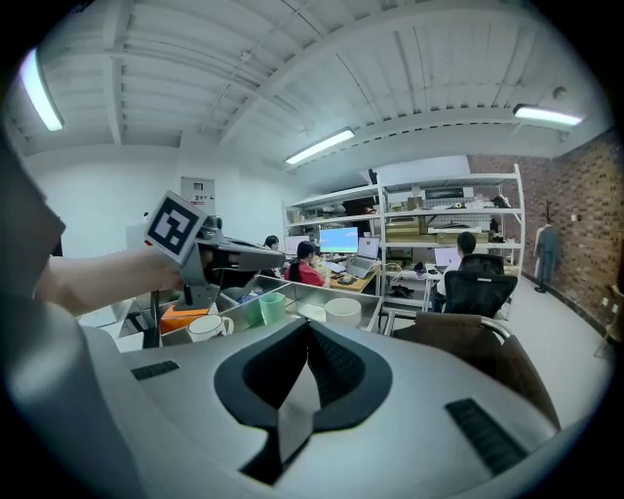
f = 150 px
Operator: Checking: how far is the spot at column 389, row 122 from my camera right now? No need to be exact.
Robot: roughly 1.6 meters
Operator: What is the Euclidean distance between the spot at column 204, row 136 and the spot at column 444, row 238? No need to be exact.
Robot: roughly 3.5 meters
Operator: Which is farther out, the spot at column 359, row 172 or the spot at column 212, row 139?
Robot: the spot at column 359, row 172
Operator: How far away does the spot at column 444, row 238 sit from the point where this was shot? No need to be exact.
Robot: roughly 1.4 meters
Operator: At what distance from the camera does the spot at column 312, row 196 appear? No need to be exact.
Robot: roughly 4.0 meters
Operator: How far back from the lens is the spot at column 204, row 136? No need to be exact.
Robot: roughly 1.6 meters
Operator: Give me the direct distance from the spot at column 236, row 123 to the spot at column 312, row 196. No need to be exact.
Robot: roughly 2.8 meters
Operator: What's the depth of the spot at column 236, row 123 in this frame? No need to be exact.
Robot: roughly 1.4 meters
